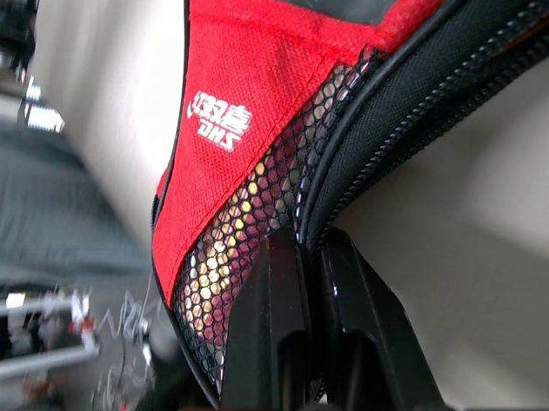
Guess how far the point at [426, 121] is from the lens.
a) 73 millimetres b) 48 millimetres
a
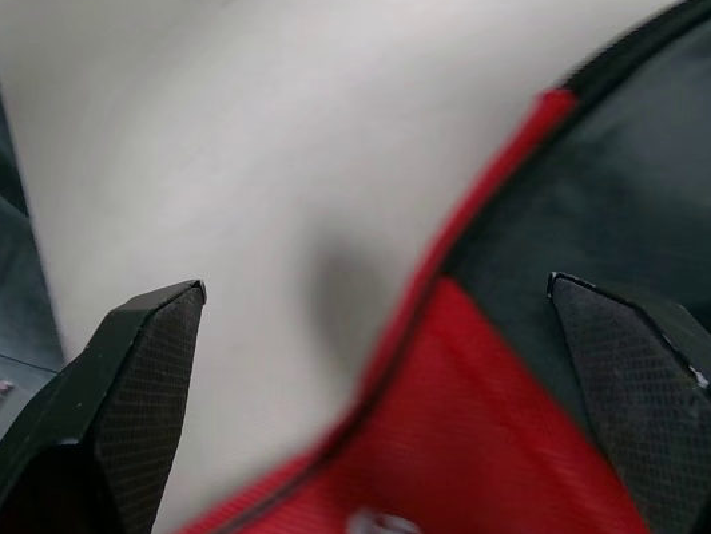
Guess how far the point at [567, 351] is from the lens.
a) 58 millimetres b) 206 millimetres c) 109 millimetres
c
